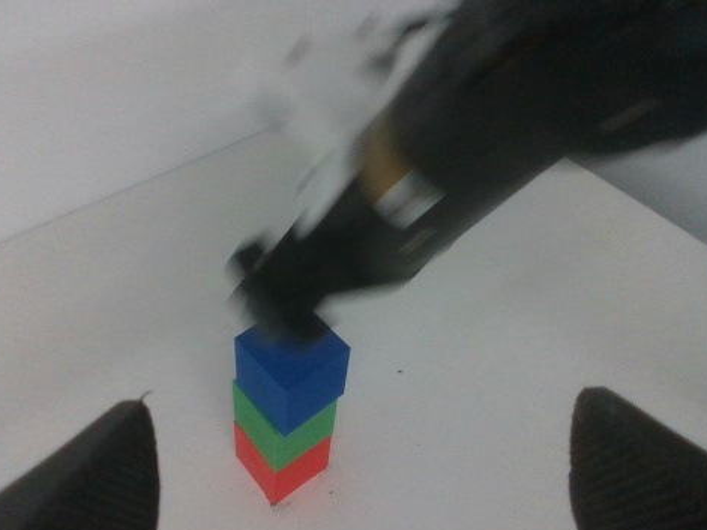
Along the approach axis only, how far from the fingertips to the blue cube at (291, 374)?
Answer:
24.6 centimeters
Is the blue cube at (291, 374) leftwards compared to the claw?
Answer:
Yes
